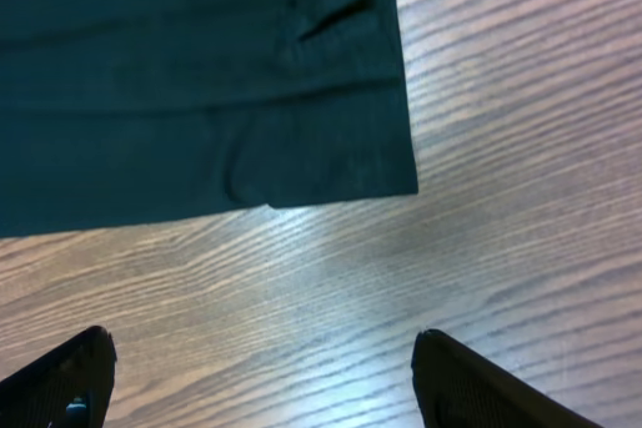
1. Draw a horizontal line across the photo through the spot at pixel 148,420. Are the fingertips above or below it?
above
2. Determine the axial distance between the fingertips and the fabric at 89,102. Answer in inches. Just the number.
7.8
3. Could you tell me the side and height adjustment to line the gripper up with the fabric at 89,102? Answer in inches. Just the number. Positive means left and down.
[4.6, -0.8]
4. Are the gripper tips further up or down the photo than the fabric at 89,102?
down
